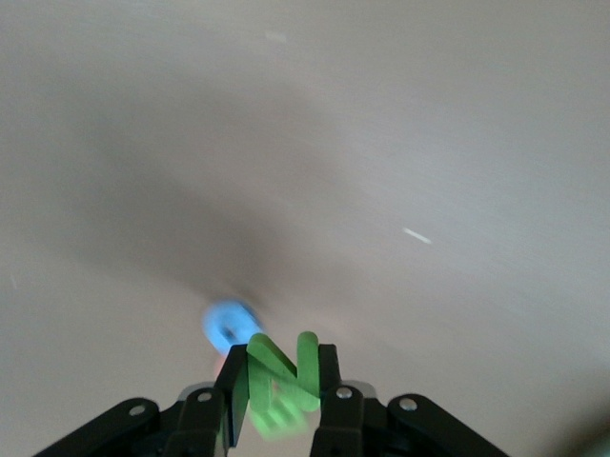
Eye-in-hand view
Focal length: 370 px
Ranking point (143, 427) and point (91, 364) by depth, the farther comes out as point (91, 364).
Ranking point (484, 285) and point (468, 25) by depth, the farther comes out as point (484, 285).
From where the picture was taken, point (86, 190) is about 0.21 metres away.
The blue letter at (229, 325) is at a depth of 0.22 metres.
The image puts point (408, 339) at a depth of 0.23 metres.
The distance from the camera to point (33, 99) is 0.20 metres.
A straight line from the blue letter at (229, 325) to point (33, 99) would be 0.17 metres long.
